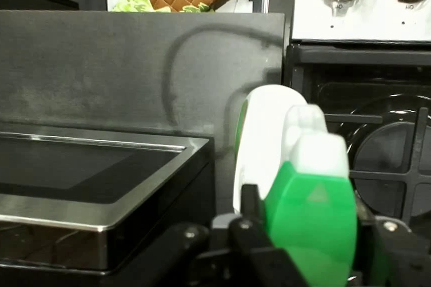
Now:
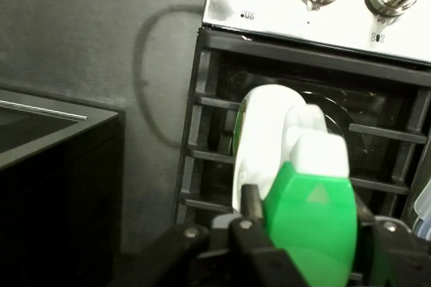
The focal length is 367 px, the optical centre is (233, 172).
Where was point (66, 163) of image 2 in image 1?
[180, 192]
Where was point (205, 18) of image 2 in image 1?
[294, 35]
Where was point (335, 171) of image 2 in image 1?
moved
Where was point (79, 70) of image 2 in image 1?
[167, 103]
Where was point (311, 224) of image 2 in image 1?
moved
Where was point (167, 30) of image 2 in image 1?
[249, 53]
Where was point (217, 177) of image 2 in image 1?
hidden
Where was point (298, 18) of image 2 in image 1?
[392, 20]
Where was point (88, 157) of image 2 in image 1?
[193, 185]
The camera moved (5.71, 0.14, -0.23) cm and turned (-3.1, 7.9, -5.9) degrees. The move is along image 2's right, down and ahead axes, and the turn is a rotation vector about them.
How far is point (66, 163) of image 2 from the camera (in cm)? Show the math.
Same point in image 1: (180, 192)
Lens distortion: small
Corrected for the turn = (180, 192) rotated by (3.1, -7.9, 5.9) degrees = (126, 164)
Disparity in x = 126 - 66 = 60 px
Pixels from centre = 126 - 233 = -107 px
Depth = (focal length * move right - pixels from centre * move ahead) / disparity = (367 * 5.71 - (-107) * (-0.23)) / 60 = (2095.57 - 24.61) / 60 = 2070.96 / 60 = 34.5 cm
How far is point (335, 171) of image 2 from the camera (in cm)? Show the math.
Same point in image 1: it moved, so can't triangulate
Depth by eye: about 13.1 cm
